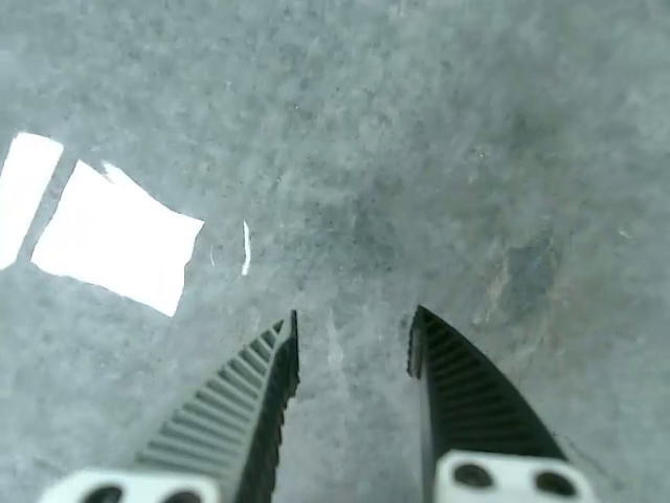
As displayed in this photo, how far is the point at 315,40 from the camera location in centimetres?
12.7

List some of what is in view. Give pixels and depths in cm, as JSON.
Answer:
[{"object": "table", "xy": [472, 127], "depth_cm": 13.6}]

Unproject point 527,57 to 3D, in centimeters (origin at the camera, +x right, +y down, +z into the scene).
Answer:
(5.4, -5.4, 13.1)

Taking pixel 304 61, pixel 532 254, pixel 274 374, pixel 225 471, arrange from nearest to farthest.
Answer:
pixel 225 471, pixel 274 374, pixel 304 61, pixel 532 254

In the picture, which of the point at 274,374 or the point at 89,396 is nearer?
the point at 274,374

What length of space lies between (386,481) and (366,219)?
0.319ft

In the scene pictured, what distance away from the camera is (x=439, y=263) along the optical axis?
0.147 meters

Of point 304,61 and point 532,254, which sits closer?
point 304,61

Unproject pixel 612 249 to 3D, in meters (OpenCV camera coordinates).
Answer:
(0.088, -0.001, 0.150)

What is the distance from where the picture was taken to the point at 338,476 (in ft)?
0.555

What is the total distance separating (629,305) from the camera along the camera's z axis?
0.156m

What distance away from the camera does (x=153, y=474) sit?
0.241ft

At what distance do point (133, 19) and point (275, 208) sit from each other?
6.1 centimetres

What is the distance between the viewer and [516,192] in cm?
14.2

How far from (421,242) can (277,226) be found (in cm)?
4.4

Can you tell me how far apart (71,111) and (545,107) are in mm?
132

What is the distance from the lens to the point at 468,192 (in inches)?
5.57

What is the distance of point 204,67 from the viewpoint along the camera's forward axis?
5.01 inches
